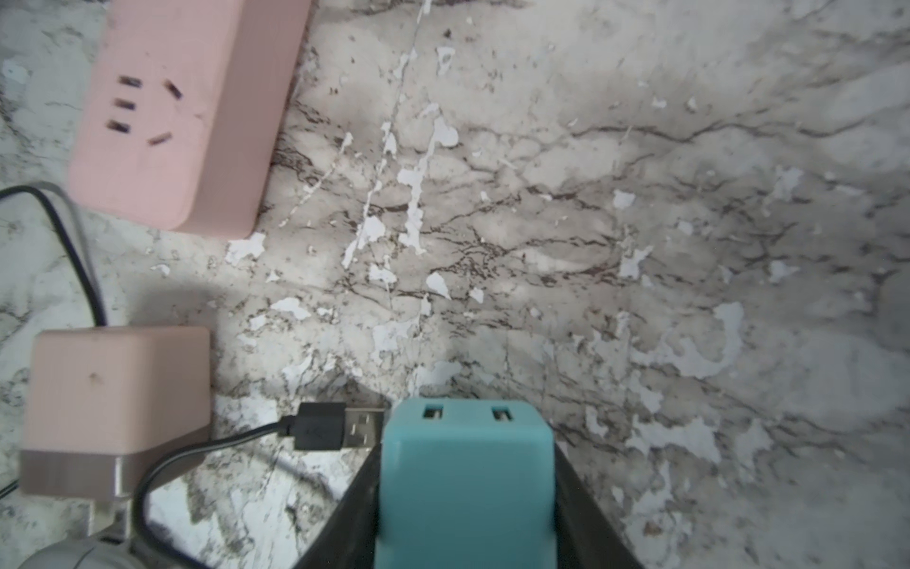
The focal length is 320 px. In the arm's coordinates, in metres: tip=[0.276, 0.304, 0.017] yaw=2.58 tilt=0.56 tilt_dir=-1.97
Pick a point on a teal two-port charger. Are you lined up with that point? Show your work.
Teal two-port charger: pixel (465, 502)
Where the gripper would land: (459, 464)
Gap right in the image ~ 0.005 m
Gap up in the image ~ 0.004 m
Image right, in the arm's axes = (cos(yaw), sin(yaw)) = (cos(2.58), sin(2.58)) = (-0.846, 0.533)
Image up, in the arm's axes = (-sin(yaw), cos(yaw)) = (-0.533, -0.846)
Move = gap right * image right + gap up * image up = 0.005 * (-0.846, 0.533) + 0.004 * (-0.533, -0.846) = (-0.006, -0.001) m
Goal = tip + move = (0.276, 0.304) + (-0.006, -0.001) = (0.270, 0.303) m
Distance to move = sqrt((-0.006)**2 + (-0.001)**2) = 0.006 m
Lined up (within 0.02 m)? 0.006 < 0.02, so yes
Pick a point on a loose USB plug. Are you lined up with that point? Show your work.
Loose USB plug: pixel (339, 426)
Where the gripper would land: (459, 464)
Gap right in the image ~ -0.036 m
Gap up in the image ~ 0.009 m
Image right, in the arm's axes = (cos(yaw), sin(yaw)) = (cos(2.58), sin(2.58)) = (-0.846, 0.533)
Image up, in the arm's axes = (-sin(yaw), cos(yaw)) = (-0.533, -0.846)
Move = gap right * image right + gap up * image up = -0.036 * (-0.846, 0.533) + 0.009 * (-0.533, -0.846) = (0.026, -0.027) m
Goal = tip + move = (0.276, 0.304) + (0.026, -0.027) = (0.302, 0.277) m
Distance to move = sqrt(0.026**2 + (-0.027)**2) = 0.037 m
Lined up (within 0.02 m)? 0.037 >= 0.02, so no
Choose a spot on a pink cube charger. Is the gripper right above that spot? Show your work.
Pink cube charger: pixel (118, 408)
Where the gripper would land: (459, 464)
Gap right in the image ~ -0.094 m
Gap up in the image ~ 0.016 m
Image right, in the arm's axes = (cos(yaw), sin(yaw)) = (cos(2.58), sin(2.58)) = (-0.846, 0.533)
Image up, in the arm's axes = (-sin(yaw), cos(yaw)) = (-0.533, -0.846)
Move = gap right * image right + gap up * image up = -0.094 * (-0.846, 0.533) + 0.016 * (-0.533, -0.846) = (0.071, -0.064) m
Goal = tip + move = (0.276, 0.304) + (0.071, -0.064) = (0.347, 0.240) m
Distance to move = sqrt(0.071**2 + (-0.064)**2) = 0.096 m
Lined up (within 0.02 m)? 0.096 >= 0.02, so no
